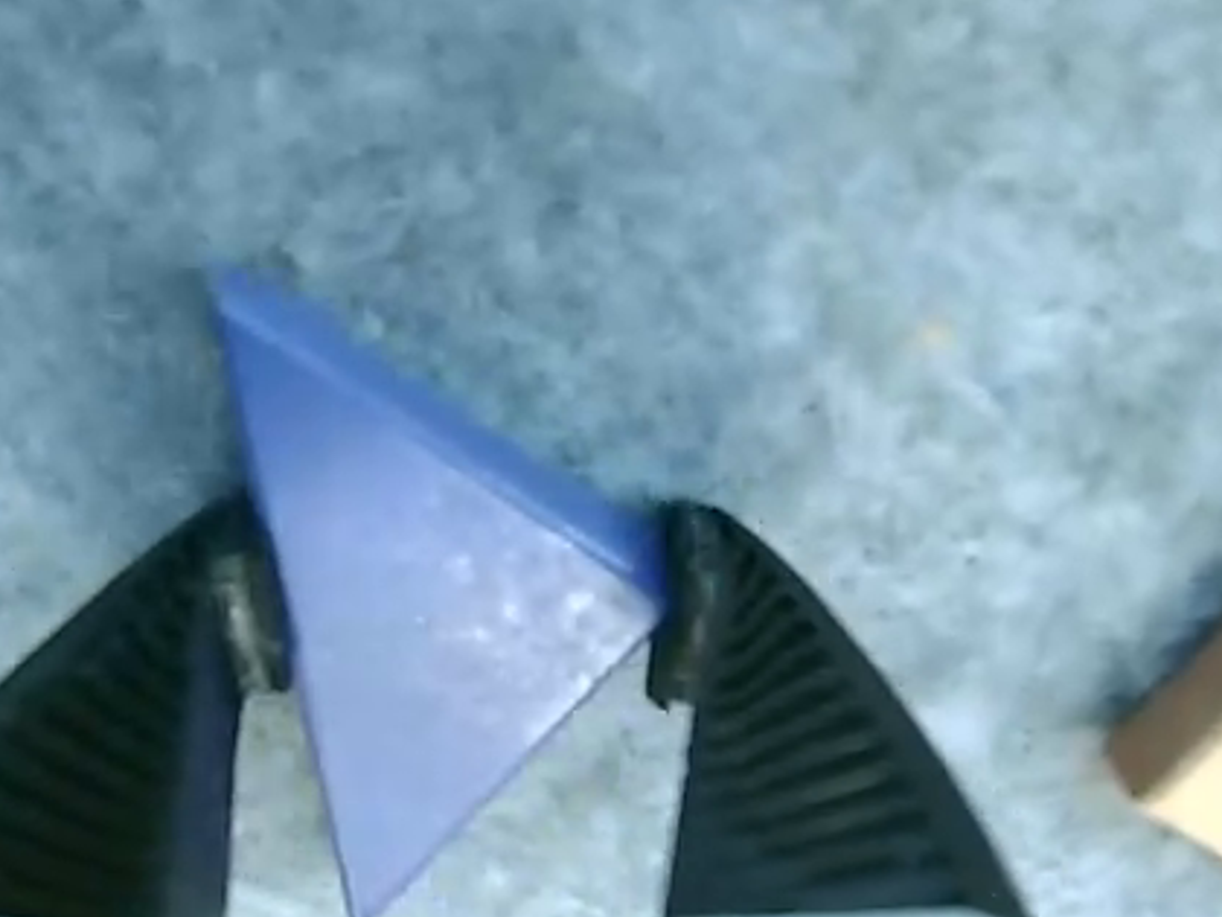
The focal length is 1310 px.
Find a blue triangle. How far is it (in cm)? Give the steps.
Location: (469, 589)
Endpoints: (290, 599), (643, 523)
Size in pixels = √((643 − 290)² + (599 − 523)²) = 361 px
Real size ≈ 3.1 cm
Distance = focal length × real size / size in pixels = 1310 × 3.1 / 361 = 11.2 cm
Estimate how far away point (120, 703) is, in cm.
9.3
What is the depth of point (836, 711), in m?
0.093
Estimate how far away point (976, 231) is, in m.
0.108
